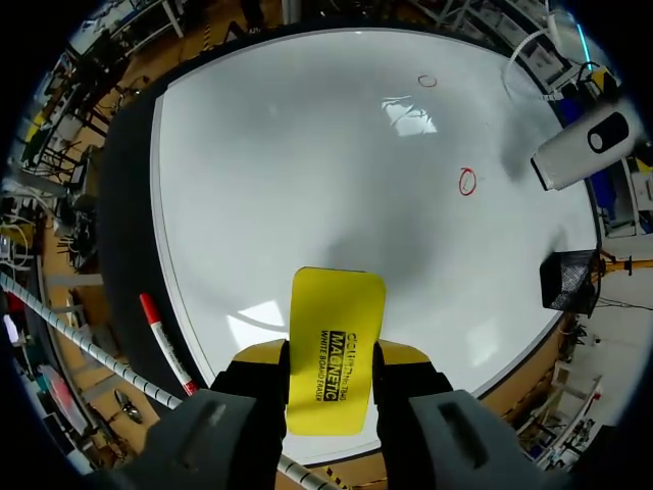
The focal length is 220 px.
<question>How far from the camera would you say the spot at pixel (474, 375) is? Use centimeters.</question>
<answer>18.9 cm</answer>
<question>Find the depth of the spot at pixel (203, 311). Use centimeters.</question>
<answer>17.9 cm</answer>
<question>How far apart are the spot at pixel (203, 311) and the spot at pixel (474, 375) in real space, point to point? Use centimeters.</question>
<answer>31.9 cm</answer>
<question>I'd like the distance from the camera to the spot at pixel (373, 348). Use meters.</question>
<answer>0.098 m</answer>
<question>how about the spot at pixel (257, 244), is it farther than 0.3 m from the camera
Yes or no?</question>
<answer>no</answer>
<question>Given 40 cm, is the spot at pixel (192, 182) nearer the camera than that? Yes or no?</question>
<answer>yes</answer>
